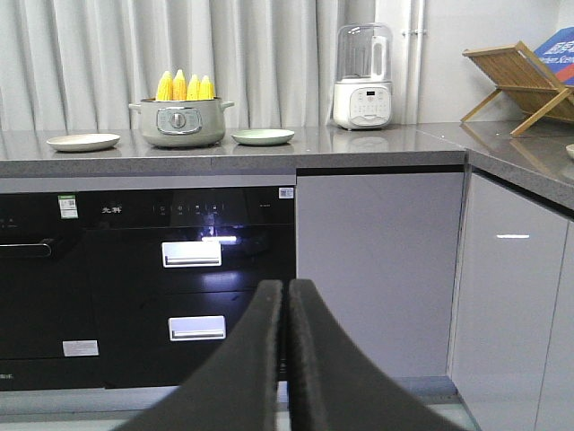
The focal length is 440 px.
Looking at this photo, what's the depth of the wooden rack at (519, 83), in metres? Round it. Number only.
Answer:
1.5
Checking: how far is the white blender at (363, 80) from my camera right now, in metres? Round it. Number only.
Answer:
1.6
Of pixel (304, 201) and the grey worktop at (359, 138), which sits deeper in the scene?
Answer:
grey worktop at (359, 138)
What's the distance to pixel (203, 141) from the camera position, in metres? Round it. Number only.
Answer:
1.3
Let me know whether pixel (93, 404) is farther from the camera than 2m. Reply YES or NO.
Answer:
NO
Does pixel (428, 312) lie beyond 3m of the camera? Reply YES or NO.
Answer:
NO
